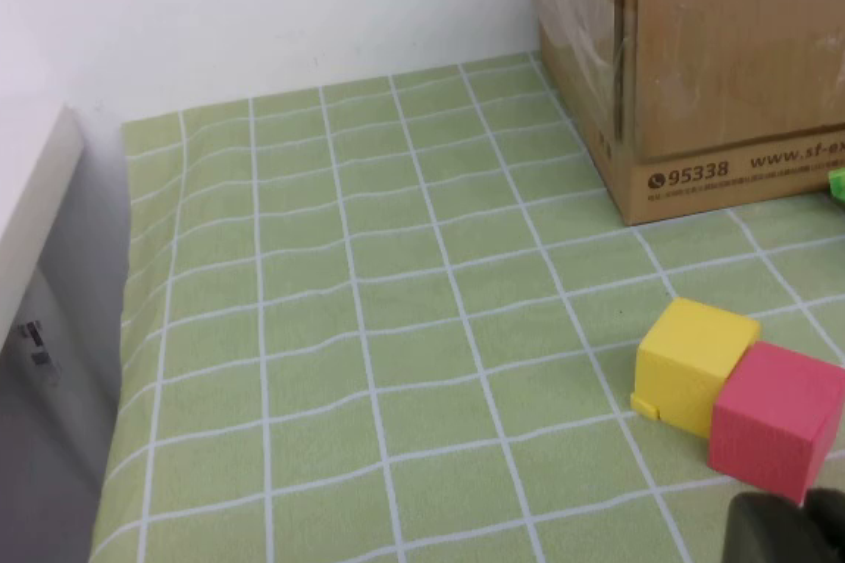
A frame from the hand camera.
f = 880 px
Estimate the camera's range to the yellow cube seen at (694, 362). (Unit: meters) about 0.332 m
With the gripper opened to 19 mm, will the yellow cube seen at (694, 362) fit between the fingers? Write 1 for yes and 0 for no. 0
